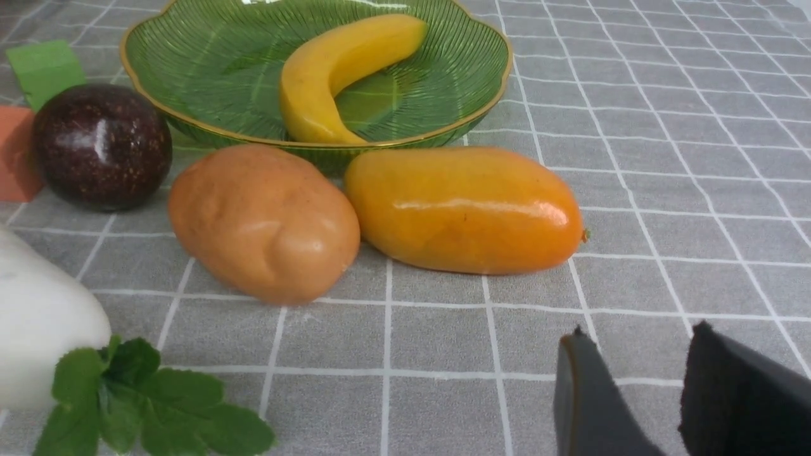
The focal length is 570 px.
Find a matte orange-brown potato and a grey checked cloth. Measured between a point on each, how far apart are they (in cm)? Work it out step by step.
Matte orange-brown potato: pixel (263, 222), depth ≈ 23.4 cm
Grey checked cloth: pixel (666, 190), depth ≈ 35.6 cm
Difference in the image plane ≈ 21.7 cm
Depth difference = 35.6 − 23.4 = 12.2 cm
Total distance = √(difference in the image plane² + depth difference²) = √(21.7² + 12.2²) = 24.9 cm
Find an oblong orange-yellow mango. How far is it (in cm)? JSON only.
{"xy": [462, 209], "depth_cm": 26.3}
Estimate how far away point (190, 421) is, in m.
0.208
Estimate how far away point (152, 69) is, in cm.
36.8
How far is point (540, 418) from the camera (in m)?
0.237
